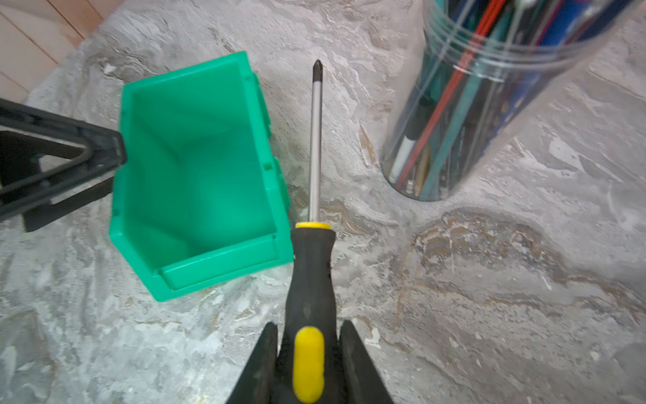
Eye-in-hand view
Depth of the spot at (276, 349) from the viewer, in centimetres?
Answer:
Approx. 8.1 cm
i need the depth for the spot at (36, 303)
Give it in centimetres.
Answer:
Approx. 23.1 cm
How much larger is the depth of the spot at (302, 88) than that of the spot at (433, 333), in centimetres?
Answer:
Approx. 10.6 cm
how far away is the spot at (241, 179) from the camera in this shot
Give it in centimetres.
Answer:
Approx. 26.1 cm
In the actual world, the spot at (36, 303) is how far from the spot at (276, 349), in centimetres?
Answer:
Approx. 31.8 cm
Measure how far the spot at (416, 322) and the spot at (302, 88) are from each other. Give it in centimetres.
Answer:
Approx. 26.9 cm
Tell me which of the spot at (416, 322) and the spot at (155, 141) sits nearer to the lens.
Answer:
The spot at (416, 322)
